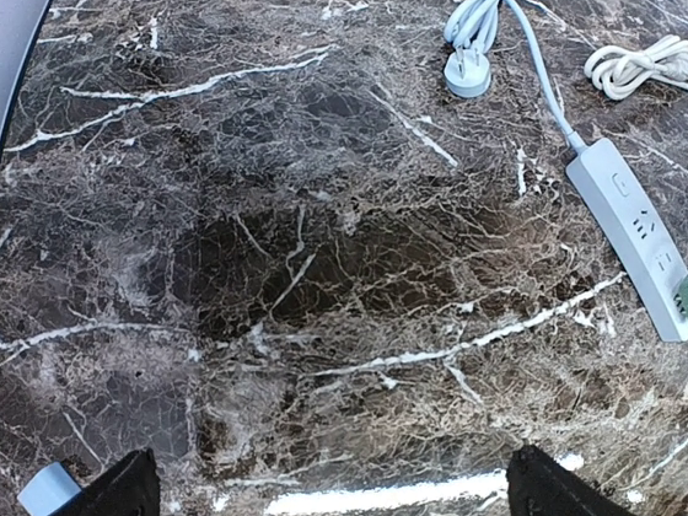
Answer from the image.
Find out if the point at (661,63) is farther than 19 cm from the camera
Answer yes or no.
Yes
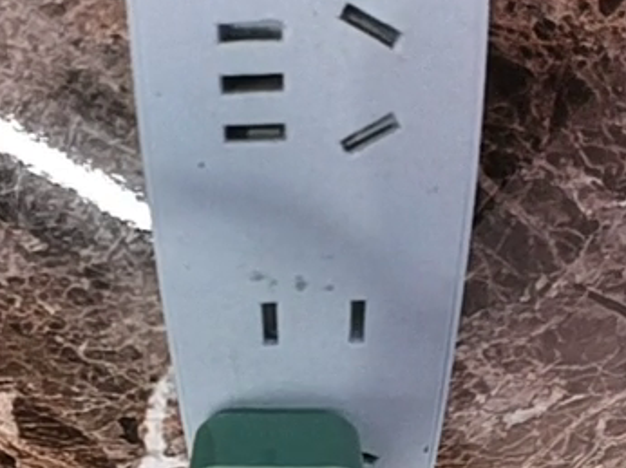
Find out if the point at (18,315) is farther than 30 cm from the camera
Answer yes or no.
No
